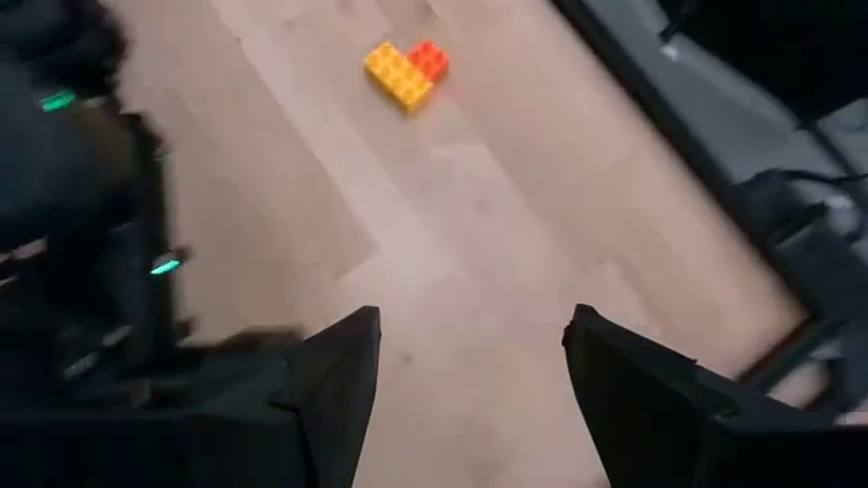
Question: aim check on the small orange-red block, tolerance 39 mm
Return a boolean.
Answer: False

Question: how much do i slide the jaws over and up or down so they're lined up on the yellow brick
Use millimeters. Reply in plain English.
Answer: In the wrist camera view, aligning the jaws with the yellow brick takes a move of 54 mm to the left and 68 mm up.

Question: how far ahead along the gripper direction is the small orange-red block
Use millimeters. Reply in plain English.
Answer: The approach-axis offset between the TCP and the small orange-red block is 363 mm.

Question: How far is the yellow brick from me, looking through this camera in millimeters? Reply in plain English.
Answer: The depth of the yellow brick is 415 mm.

